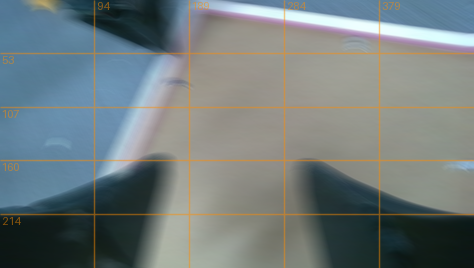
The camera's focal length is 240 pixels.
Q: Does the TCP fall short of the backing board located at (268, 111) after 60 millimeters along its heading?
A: yes
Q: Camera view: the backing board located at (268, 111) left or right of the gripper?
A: right
